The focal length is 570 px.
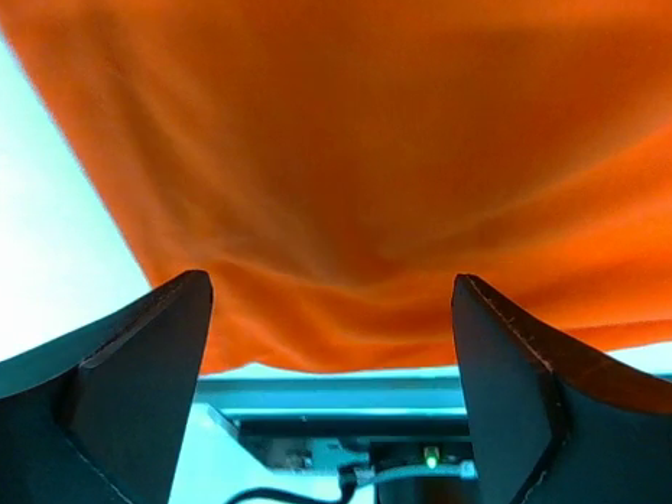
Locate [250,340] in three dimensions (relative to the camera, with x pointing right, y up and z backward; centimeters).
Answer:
(-2.8, -2.8, -18.7)

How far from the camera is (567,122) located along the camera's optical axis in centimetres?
11.1

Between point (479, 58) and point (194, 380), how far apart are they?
0.322 ft

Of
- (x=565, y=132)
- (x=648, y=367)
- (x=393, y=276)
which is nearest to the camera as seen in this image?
(x=565, y=132)

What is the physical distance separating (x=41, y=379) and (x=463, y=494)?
0.23 metres

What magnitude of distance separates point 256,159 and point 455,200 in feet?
0.16

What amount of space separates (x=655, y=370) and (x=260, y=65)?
191 millimetres

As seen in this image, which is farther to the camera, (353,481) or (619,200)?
(353,481)

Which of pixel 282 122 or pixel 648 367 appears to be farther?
pixel 648 367

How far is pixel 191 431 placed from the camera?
0.994 feet

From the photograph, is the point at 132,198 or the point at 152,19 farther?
the point at 132,198

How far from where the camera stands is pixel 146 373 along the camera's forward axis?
4.26 inches

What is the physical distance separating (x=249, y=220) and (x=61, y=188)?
4.8cm

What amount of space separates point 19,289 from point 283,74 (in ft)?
0.45

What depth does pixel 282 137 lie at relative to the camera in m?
0.12

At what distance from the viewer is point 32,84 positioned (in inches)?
4.41

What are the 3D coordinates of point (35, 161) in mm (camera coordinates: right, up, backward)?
(-72, 22, -135)

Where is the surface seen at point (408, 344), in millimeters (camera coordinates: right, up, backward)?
(24, -30, -187)

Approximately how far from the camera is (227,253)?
0.515ft

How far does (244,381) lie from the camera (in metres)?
0.25

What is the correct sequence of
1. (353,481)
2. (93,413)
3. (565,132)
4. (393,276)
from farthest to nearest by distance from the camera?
(353,481)
(393,276)
(565,132)
(93,413)

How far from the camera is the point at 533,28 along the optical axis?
0.09 m

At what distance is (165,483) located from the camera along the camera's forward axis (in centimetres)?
12.0
